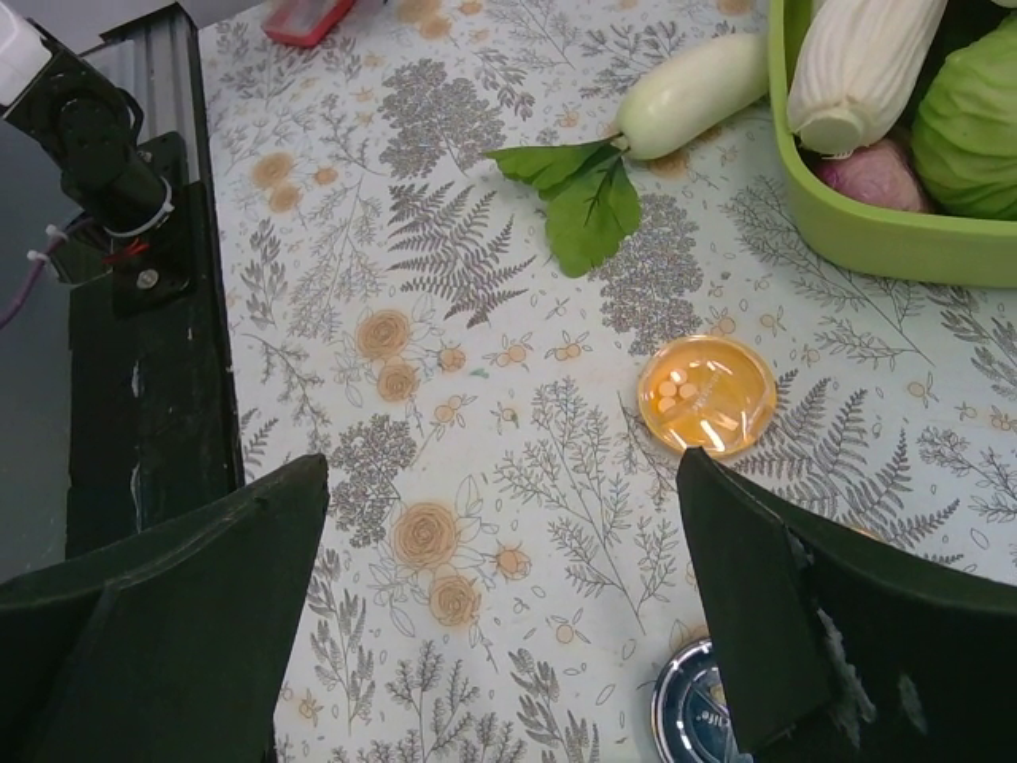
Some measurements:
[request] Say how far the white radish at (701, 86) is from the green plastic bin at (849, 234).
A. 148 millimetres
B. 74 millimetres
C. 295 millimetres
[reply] A. 148 millimetres
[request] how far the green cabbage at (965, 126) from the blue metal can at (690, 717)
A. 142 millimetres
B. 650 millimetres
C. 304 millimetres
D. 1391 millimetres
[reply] C. 304 millimetres
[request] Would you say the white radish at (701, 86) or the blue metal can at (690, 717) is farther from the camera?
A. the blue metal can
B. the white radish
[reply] B. the white radish
